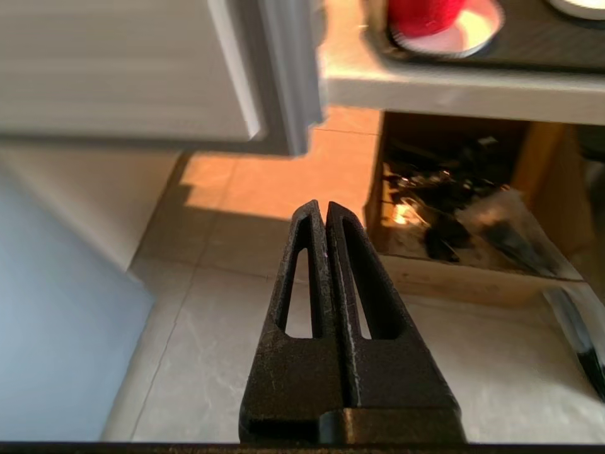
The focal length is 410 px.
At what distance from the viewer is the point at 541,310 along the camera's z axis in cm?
112.2

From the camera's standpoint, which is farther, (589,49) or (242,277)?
(242,277)

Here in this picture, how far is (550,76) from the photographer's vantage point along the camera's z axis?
384mm

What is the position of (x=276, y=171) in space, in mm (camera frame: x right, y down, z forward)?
(-91, -193, 1408)

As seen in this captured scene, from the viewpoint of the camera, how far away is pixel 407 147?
123.6cm

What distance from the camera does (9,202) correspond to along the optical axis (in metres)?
0.706

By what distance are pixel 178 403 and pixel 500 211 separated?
940 millimetres

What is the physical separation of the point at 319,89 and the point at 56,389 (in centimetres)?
87.1

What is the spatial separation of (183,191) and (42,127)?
3.275 feet

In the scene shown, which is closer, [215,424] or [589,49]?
[589,49]

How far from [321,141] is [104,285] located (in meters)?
0.842

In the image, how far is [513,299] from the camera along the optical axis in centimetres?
106.0

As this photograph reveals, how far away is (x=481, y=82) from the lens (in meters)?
0.390

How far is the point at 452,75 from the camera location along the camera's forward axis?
0.398 metres

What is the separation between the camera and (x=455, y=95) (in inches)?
15.91

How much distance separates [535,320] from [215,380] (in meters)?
0.885

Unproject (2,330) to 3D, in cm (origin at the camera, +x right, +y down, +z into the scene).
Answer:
(-54.7, 18.9, 71.8)

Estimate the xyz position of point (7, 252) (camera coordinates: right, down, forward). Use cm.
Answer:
(-53.2, 4.6, 71.0)

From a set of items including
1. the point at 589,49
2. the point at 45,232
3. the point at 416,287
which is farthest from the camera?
the point at 416,287

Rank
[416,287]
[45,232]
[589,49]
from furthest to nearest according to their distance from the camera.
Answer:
1. [416,287]
2. [45,232]
3. [589,49]

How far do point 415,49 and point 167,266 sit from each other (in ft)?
3.516

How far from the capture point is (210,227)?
132.7cm

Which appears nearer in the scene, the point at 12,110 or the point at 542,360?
the point at 12,110
